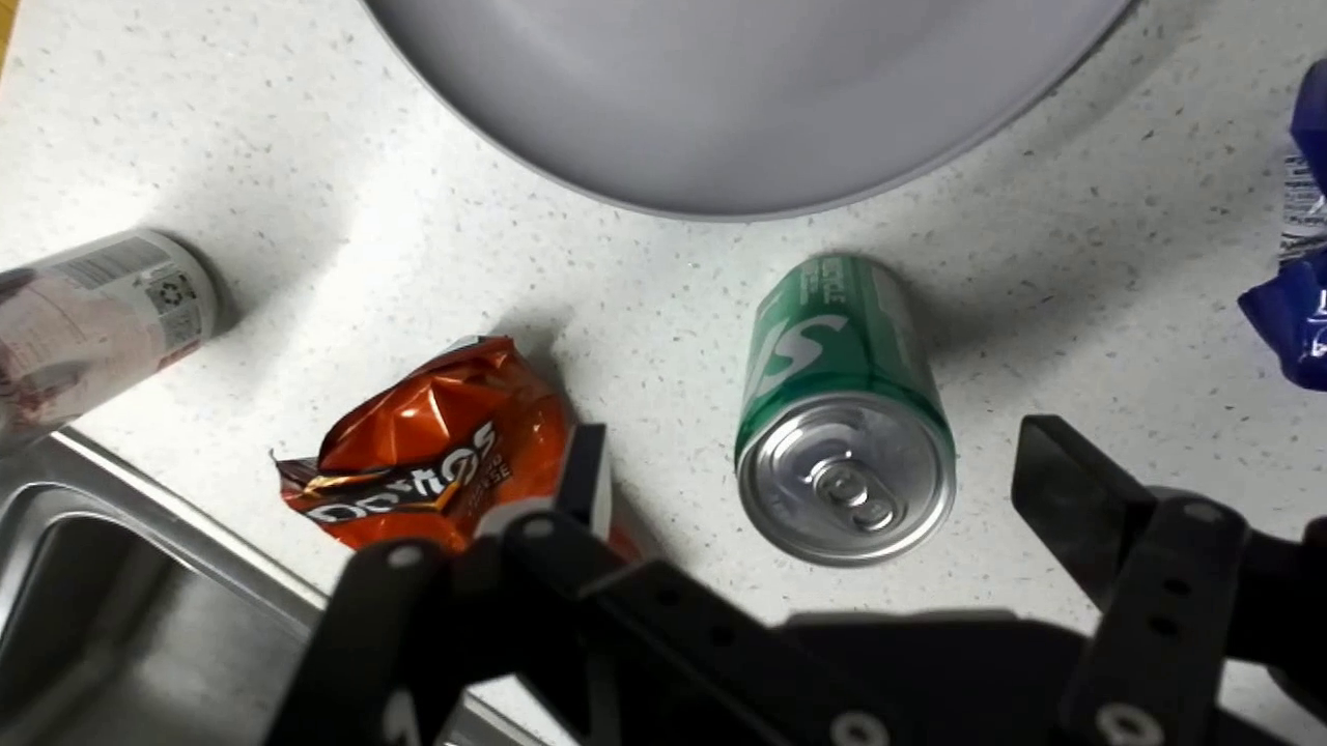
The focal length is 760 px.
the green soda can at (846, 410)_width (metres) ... 0.05
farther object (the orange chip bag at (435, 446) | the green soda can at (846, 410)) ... orange chip bag
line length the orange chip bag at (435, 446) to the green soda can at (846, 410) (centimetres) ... 16
